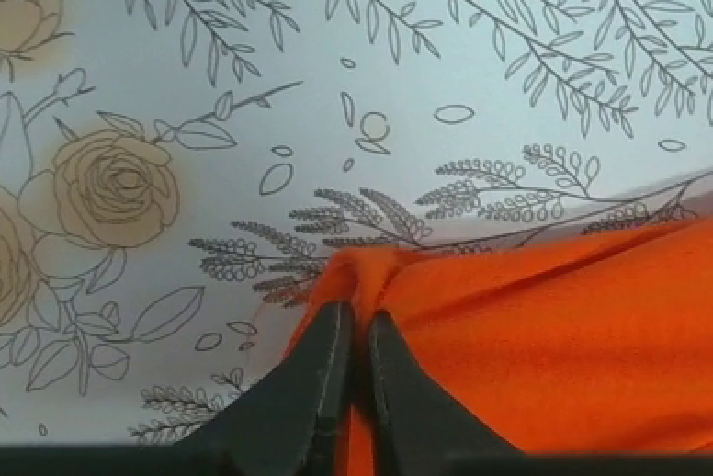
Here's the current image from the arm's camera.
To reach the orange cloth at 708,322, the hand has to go right.
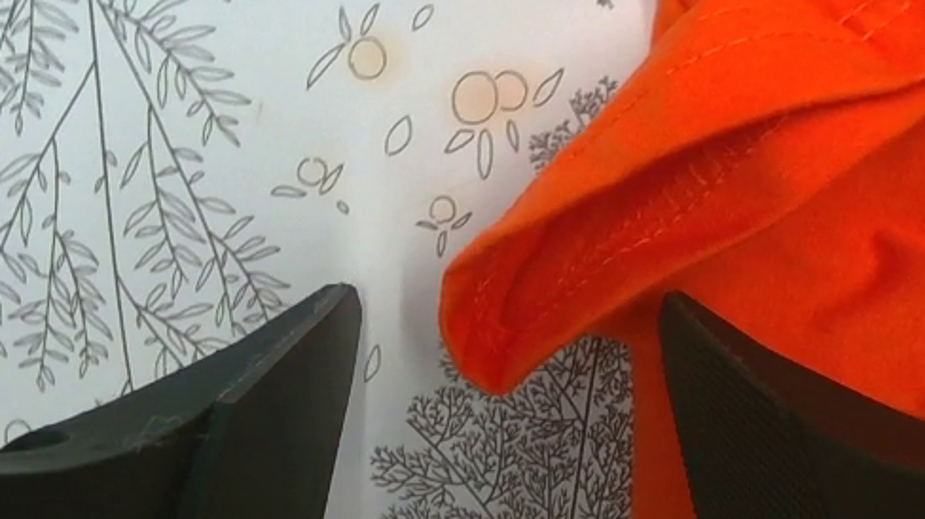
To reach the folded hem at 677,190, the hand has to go right.
